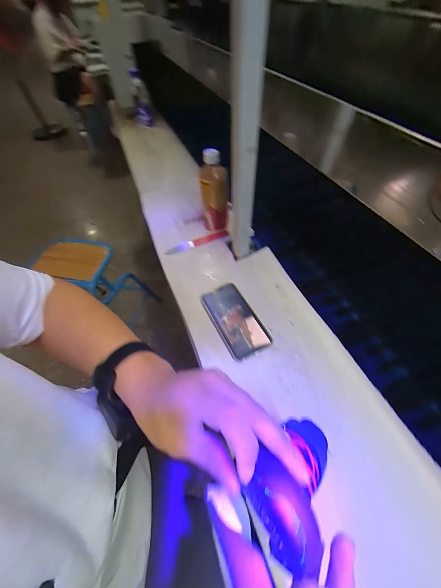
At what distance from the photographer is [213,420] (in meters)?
0.160

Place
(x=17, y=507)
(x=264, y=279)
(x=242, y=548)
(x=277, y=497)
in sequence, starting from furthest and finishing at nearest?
(x=264, y=279), (x=17, y=507), (x=277, y=497), (x=242, y=548)

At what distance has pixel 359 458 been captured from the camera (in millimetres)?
310

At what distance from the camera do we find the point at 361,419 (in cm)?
33.3

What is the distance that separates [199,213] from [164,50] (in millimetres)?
1077

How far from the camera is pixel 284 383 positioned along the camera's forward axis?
38.3 cm

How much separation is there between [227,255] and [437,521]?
530mm

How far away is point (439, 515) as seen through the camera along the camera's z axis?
277mm

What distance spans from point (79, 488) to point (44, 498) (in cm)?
4.4

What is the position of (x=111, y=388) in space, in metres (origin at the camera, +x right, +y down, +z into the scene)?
(-0.121, 0.105, 0.252)

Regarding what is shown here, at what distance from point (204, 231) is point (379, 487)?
584 mm

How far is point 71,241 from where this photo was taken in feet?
3.213

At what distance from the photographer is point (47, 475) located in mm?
221

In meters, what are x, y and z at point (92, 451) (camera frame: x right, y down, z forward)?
(-0.156, 0.191, 0.275)

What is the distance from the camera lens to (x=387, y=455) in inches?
12.08

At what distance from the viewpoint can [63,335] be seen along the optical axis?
304 mm

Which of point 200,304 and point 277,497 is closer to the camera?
point 277,497

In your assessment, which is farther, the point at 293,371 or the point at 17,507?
the point at 293,371

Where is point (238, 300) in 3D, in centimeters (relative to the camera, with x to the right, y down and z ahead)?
(3.8, 1.4, 47.4)

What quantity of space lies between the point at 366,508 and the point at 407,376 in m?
0.267

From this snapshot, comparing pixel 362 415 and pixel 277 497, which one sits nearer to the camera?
pixel 277 497

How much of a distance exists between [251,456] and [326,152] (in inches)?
19.85

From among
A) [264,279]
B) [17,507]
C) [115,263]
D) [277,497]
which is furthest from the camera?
[115,263]
